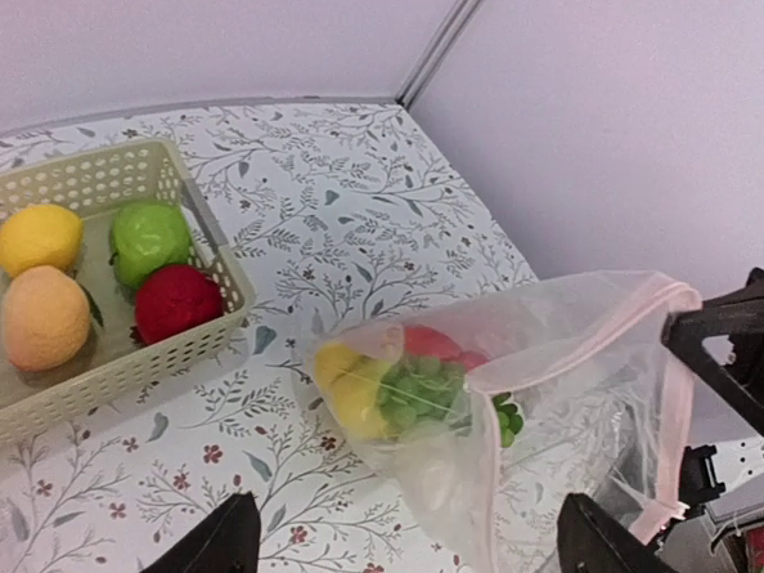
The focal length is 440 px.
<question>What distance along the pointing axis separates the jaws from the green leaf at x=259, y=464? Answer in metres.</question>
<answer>0.178 metres.</answer>
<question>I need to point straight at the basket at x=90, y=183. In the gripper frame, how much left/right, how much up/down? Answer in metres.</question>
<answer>The sideways and vertical offset from the gripper's axis to the basket at x=90, y=183 is 0.300 metres left and 0.042 metres up.</answer>
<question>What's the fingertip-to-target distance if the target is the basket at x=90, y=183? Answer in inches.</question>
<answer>The basket at x=90, y=183 is 16.3 inches away.</answer>
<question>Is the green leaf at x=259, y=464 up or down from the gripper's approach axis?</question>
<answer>Shift down.</answer>
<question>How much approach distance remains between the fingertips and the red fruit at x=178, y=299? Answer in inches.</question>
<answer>About 8.0 inches along the axis.</answer>
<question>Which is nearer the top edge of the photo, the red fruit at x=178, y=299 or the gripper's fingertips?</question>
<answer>The red fruit at x=178, y=299 is closer to the top edge than the gripper's fingertips.</answer>
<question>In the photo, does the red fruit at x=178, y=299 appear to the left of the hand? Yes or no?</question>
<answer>Yes.</answer>
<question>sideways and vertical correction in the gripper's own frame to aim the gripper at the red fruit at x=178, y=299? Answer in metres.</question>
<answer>The gripper should go 0.172 metres left and 0.042 metres down.</answer>
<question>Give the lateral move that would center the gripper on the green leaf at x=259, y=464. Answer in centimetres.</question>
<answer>Estimate: 12.4 centimetres left.</answer>
